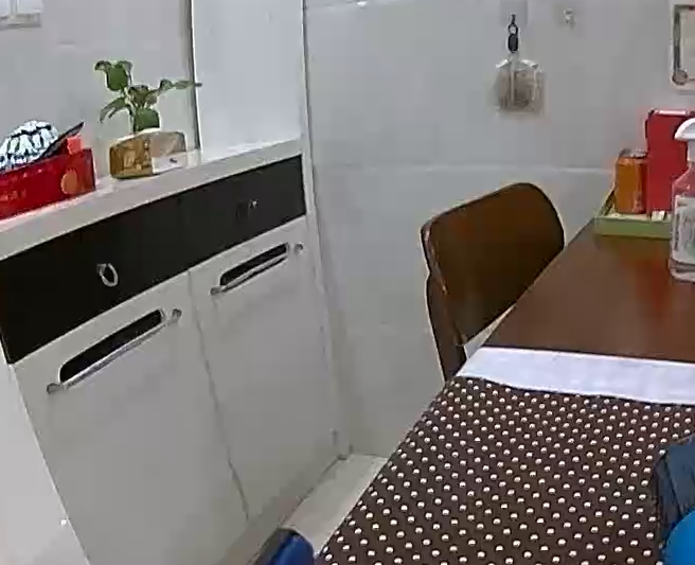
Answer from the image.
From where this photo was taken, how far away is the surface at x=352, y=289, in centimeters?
168.1 cm

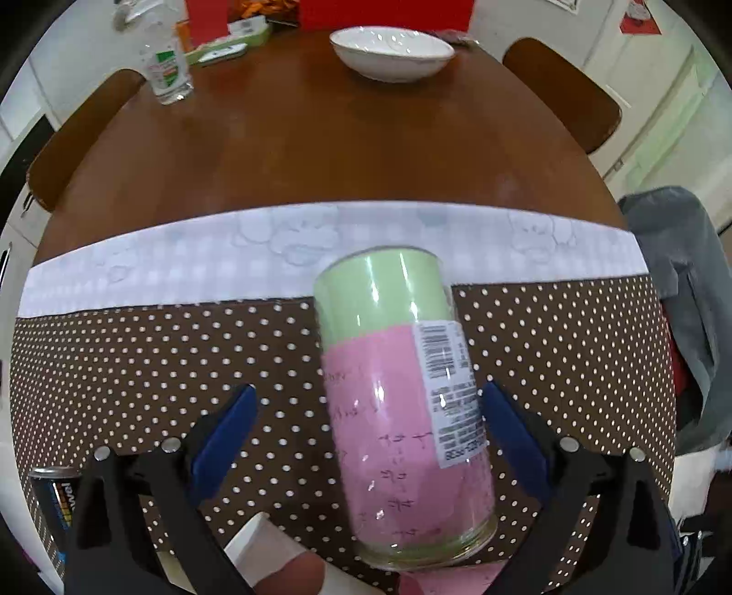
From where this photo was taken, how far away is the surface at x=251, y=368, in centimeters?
16.1 cm

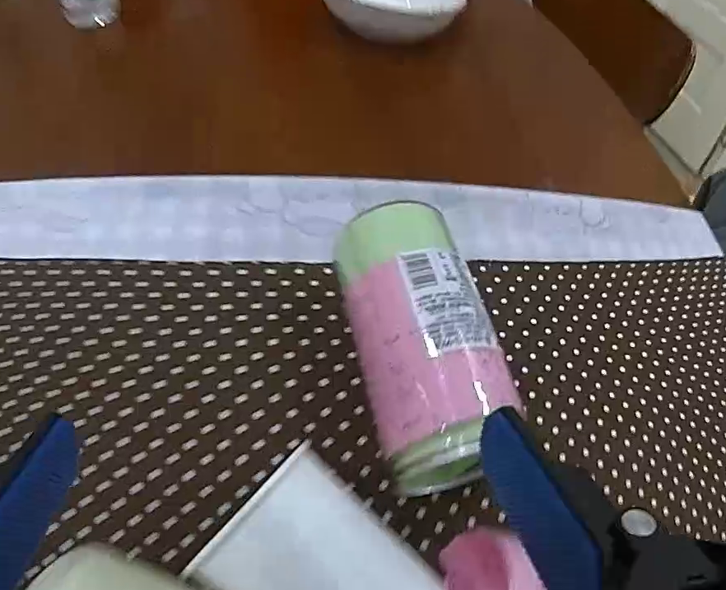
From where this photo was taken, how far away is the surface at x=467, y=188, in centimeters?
37.6 cm

